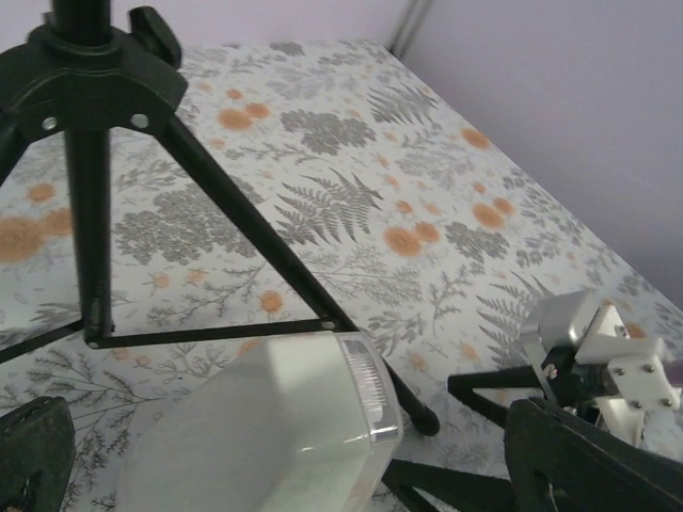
Suppose the arm on whichever side of the frame is closer handles the black tripod music stand @ (x=89, y=80). Is that the left-side arm?
a. yes
b. no
a
Would nudging the camera rightward bring the black tripod music stand @ (x=89, y=80) closer to the middle of the view?
a. yes
b. no
b
